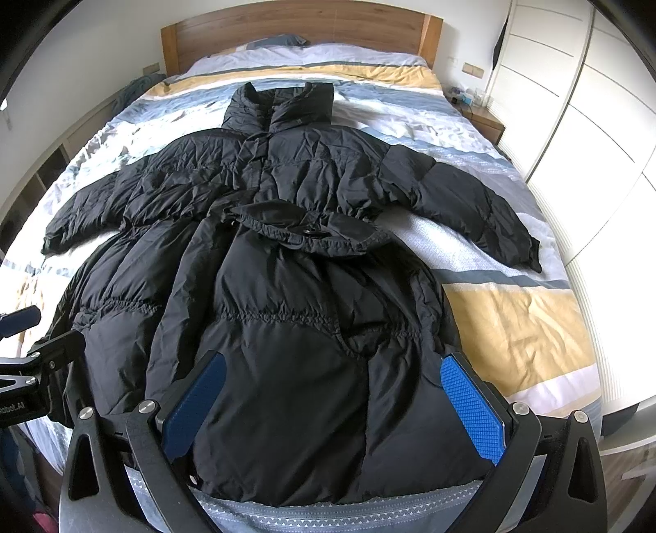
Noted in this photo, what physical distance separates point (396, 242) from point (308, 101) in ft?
1.486

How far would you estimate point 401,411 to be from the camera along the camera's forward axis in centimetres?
20.5

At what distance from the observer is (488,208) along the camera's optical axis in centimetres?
37.5

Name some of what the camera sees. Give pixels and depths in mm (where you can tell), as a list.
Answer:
- loose waist belt (311, 235): 281 mm
- wooden headboard (299, 30)
- white wardrobe (581, 122)
- hem (328, 480): 163 mm

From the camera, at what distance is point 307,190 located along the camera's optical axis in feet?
1.186

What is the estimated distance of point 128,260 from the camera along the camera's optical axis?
0.249m

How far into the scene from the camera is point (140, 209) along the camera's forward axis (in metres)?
0.305

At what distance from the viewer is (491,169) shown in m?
0.544

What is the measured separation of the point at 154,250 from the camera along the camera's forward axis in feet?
0.806

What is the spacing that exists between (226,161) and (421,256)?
412mm

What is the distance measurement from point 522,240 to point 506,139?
4.626 feet

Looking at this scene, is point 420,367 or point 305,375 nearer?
point 305,375

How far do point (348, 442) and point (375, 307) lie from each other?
0.144 metres

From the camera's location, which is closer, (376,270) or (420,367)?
(420,367)

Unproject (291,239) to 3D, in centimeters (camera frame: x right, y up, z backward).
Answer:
(-4.7, 4.5, -27.3)

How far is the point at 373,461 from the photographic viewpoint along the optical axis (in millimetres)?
171

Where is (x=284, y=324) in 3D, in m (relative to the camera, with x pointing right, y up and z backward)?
(-0.047, -0.041, -0.231)

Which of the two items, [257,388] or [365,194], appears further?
[365,194]
